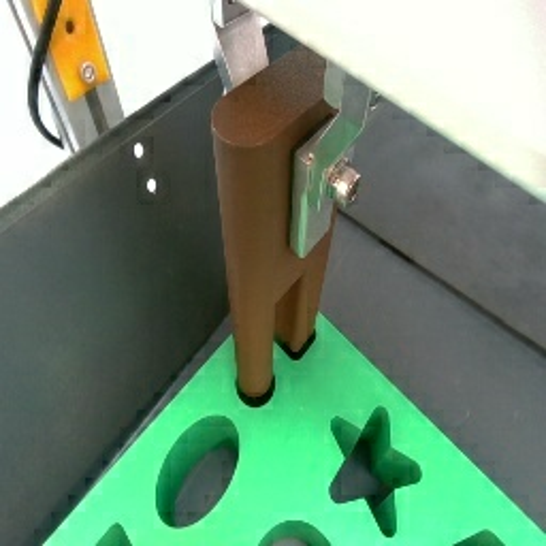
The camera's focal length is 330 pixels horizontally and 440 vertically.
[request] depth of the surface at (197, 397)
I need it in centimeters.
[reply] 21.6 centimeters
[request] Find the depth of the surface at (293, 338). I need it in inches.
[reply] 8.6 inches
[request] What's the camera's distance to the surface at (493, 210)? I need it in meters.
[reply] 0.298 meters
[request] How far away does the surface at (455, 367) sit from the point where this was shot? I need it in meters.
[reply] 0.283 meters
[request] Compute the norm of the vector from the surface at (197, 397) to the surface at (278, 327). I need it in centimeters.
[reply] 6.3 centimeters
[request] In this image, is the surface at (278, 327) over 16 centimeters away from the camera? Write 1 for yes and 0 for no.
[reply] 1
